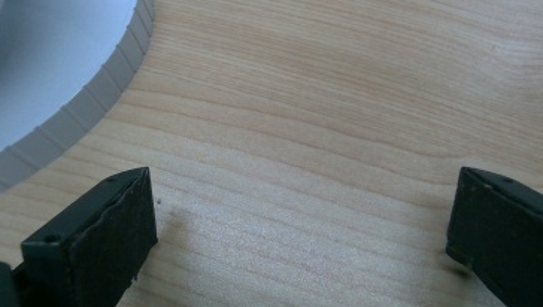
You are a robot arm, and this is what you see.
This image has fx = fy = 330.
The surface at x=531, y=178 is at a depth of 10.6 cm.
The surface at x=209, y=200 lies at roughly 10.6 cm from the camera.
Relative to the camera, the surface at x=224, y=163 sits at a depth of 11.2 cm.
Taking depth into account, the surface at x=352, y=255 and the surface at x=224, y=163 are 5.1 cm apart.
